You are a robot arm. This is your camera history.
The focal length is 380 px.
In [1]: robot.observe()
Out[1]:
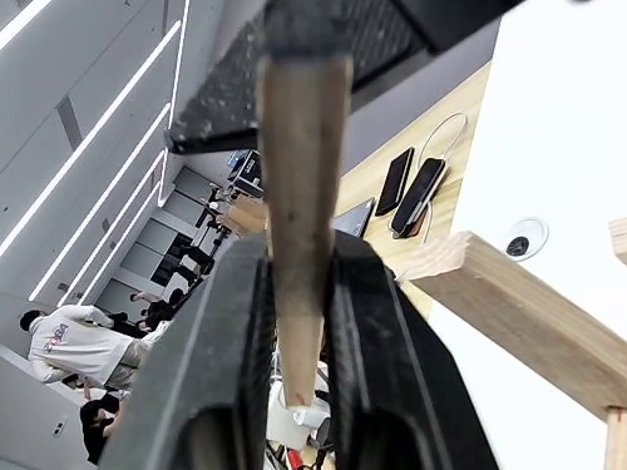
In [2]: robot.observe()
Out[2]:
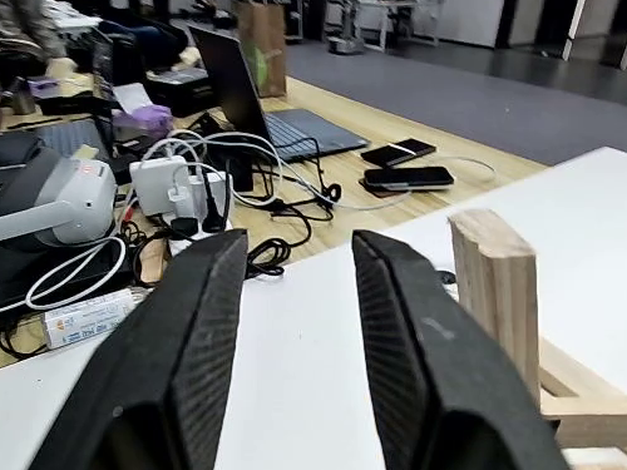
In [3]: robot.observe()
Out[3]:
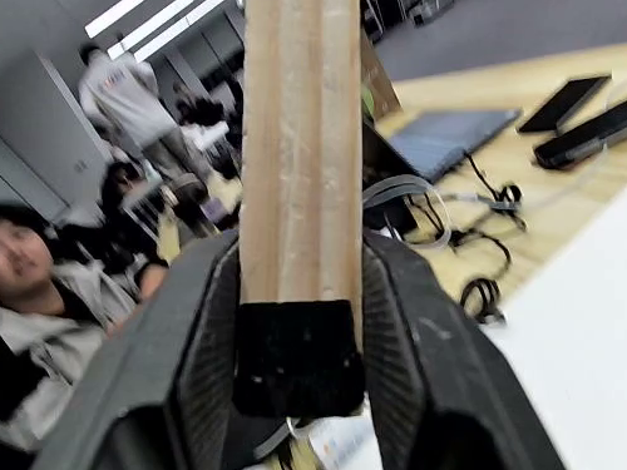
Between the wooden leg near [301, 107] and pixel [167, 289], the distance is 52 mm.
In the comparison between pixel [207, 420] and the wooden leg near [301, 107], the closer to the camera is pixel [207, 420].
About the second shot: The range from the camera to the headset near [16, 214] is 417 mm.
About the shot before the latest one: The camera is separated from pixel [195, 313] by 64 mm.
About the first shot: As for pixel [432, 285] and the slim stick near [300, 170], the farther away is pixel [432, 285].
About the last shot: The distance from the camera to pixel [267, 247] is 86 mm.
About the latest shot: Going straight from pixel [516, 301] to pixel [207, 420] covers 471 mm.
